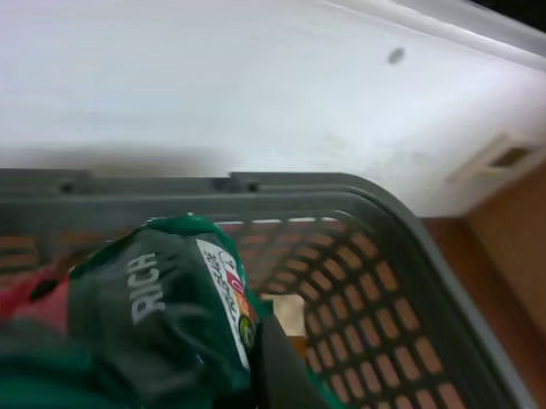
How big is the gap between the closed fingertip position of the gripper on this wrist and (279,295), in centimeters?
33.3

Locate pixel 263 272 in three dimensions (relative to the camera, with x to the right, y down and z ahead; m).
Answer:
(-0.010, 0.067, 0.369)

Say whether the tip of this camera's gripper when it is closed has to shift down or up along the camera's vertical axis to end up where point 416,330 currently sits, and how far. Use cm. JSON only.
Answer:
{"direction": "down", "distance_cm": 7.1}

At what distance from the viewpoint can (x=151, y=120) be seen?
0.375m

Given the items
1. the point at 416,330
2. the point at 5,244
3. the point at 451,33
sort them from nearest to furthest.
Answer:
1. the point at 5,244
2. the point at 416,330
3. the point at 451,33

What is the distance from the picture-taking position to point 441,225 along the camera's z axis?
863mm

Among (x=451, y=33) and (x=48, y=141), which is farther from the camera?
(x=451, y=33)

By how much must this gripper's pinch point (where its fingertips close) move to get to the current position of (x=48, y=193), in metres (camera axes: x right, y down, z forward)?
(-0.124, -0.040, 0.111)

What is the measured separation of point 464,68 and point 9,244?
49.9cm

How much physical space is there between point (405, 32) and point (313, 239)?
235 mm

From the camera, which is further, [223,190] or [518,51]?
[518,51]

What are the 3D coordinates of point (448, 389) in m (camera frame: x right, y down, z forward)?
(0.135, 0.143, 0.291)

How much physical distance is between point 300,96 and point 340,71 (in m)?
0.049

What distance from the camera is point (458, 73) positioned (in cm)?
46.2

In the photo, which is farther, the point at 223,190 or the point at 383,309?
the point at 383,309

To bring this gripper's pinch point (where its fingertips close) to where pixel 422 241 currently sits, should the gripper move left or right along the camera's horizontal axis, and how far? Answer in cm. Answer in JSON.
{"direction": "right", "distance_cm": 13.1}

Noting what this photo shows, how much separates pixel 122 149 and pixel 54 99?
8.9 centimetres

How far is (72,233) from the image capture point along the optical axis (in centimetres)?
23.0

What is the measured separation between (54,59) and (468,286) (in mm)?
798

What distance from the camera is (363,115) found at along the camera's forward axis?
0.477 meters

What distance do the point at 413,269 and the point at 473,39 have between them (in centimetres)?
28.4

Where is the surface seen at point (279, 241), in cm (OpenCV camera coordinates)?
(0.5, 3.3, 33.5)

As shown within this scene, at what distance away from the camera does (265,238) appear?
1.059ft

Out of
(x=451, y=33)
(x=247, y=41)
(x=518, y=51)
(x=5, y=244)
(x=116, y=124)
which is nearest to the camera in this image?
(x=5, y=244)

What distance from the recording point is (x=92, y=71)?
310mm

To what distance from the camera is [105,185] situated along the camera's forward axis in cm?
22.5

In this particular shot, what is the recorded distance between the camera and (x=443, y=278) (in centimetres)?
30.0
